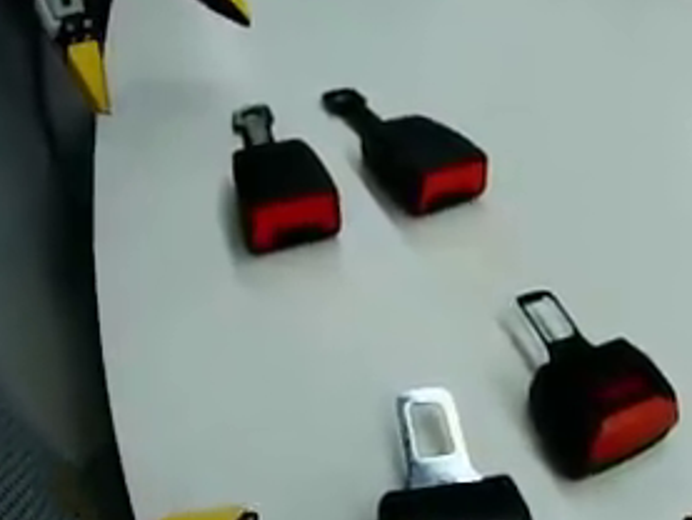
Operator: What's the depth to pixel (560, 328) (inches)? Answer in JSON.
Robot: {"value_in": 9.1}
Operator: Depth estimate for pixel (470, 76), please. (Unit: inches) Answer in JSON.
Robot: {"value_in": 17.4}
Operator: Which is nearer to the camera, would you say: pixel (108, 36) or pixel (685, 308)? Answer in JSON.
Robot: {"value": "pixel (685, 308)"}
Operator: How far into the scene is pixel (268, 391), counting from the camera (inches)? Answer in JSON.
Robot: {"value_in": 8.6}
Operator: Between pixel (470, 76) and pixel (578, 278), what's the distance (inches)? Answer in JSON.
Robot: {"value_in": 9.8}
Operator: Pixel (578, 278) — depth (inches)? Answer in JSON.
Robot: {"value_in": 10.4}
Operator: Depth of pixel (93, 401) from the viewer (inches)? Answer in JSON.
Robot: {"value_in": 9.0}
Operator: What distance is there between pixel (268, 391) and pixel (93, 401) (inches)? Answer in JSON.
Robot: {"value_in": 3.6}
